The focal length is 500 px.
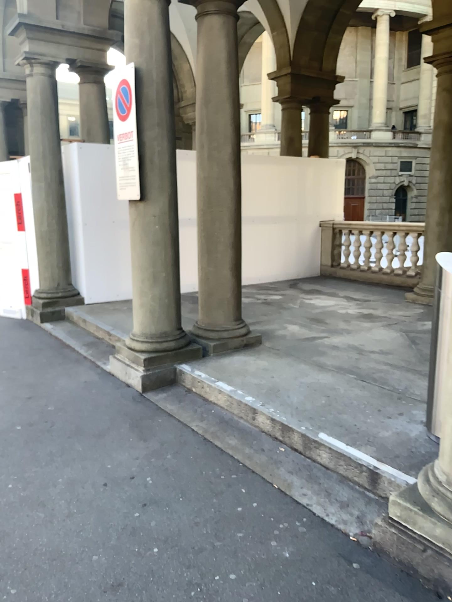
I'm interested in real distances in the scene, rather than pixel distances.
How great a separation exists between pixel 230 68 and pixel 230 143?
0.63 meters

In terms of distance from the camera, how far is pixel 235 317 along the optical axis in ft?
15.6

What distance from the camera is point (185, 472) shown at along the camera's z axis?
2.86m

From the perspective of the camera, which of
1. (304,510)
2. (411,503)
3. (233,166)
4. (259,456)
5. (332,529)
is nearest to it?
(411,503)

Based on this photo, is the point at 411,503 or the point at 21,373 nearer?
the point at 411,503

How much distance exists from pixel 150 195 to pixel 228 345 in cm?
153

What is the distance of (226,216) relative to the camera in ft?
14.9

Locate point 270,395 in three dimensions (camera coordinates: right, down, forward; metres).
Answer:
(0.33, 0.72, 3.60)

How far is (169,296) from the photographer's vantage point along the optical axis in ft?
14.2

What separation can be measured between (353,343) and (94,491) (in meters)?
2.86

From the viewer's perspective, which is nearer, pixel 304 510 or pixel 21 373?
pixel 304 510

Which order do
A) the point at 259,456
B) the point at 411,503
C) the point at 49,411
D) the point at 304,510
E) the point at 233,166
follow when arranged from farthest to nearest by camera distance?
the point at 233,166, the point at 49,411, the point at 259,456, the point at 304,510, the point at 411,503

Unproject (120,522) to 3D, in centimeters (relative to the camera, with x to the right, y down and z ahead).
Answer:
(-51, 110, 243)

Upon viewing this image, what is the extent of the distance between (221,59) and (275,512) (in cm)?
361

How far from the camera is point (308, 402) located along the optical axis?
3443 millimetres

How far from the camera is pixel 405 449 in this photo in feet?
8.99

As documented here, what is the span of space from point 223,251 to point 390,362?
1740 mm

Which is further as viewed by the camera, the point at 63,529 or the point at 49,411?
the point at 49,411

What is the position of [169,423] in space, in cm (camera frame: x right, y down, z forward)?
(-39, 90, 350)

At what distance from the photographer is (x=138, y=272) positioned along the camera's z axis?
4.29 meters

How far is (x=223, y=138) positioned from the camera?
442 centimetres

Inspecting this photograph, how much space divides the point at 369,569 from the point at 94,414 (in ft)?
7.41

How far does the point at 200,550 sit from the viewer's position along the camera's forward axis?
2227 mm
